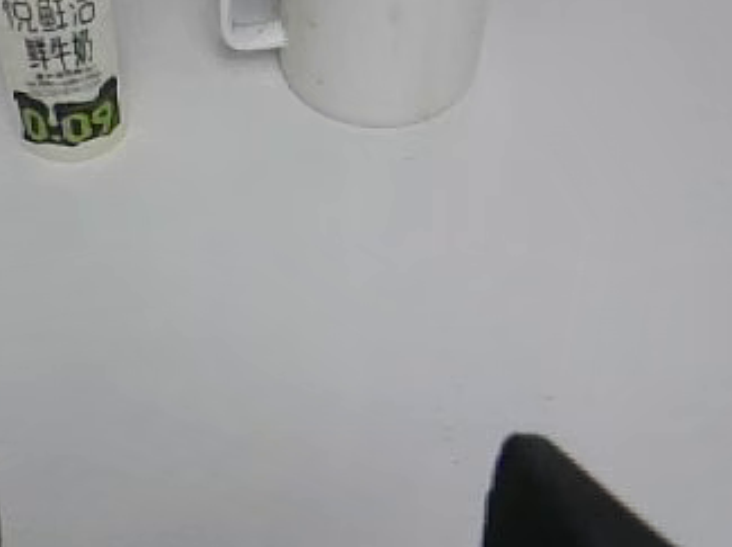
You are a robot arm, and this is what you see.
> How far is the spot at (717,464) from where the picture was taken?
That's 0.393 metres.
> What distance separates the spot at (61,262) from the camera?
It's roughly 0.426 metres from the lens.
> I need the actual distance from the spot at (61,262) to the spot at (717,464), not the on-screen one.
0.251 metres or so.
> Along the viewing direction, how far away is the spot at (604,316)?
The camera is 0.429 metres from the spot at (604,316).
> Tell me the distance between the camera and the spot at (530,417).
It's 0.398 metres away.
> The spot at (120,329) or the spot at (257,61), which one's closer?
That would be the spot at (120,329).
